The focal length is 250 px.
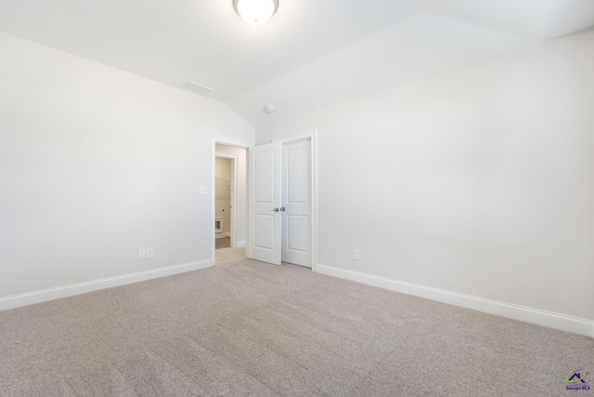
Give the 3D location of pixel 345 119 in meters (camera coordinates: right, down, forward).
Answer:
(0.65, -1.06, 3.37)

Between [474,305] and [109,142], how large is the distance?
4.34m

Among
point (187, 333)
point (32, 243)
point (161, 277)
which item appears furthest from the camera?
point (161, 277)

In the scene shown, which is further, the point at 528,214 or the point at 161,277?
the point at 161,277

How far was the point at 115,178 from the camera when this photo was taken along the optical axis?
3049mm

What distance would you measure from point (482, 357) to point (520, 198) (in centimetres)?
139

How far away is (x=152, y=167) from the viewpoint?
3.36m

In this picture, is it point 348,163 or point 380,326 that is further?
point 348,163

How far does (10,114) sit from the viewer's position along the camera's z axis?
95.7 inches

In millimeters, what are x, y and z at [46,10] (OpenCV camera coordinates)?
(-2119, -1588, 2123)

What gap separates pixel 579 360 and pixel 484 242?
97cm

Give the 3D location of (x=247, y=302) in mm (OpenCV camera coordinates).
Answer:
(-506, 1059, 2555)

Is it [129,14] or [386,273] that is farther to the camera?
[386,273]

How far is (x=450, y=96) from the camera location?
256 centimetres

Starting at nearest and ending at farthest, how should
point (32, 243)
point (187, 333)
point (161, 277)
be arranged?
point (187, 333), point (32, 243), point (161, 277)

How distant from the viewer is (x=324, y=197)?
141 inches

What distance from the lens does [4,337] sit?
1899 mm

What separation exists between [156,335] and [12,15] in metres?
2.98

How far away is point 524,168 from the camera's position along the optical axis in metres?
2.19

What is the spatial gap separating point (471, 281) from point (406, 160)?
1377mm

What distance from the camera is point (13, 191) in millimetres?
2432

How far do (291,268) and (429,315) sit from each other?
203 cm

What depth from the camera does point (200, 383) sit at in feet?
4.68
